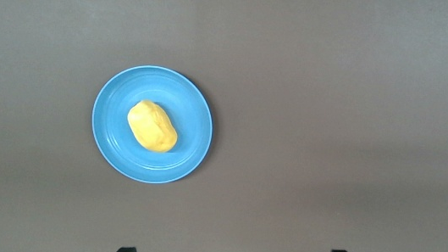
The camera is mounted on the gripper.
> Tell me if the blue plate @ (x=157, y=84) would slide into a 30 cm opening without touching the sides. (Y/N)
Y
> Tell me if the yellow potato @ (x=150, y=123) would slide into a 3 cm opening without touching the sides. (Y/N)
N
> Longest side of the yellow potato @ (x=150, y=123) — how long in centimetres? Round it. Number only.
9
> Could you tell me how far apart the yellow potato @ (x=150, y=123) and the blue plate @ (x=157, y=84) really are in centimetres? Round it. Number only.
7
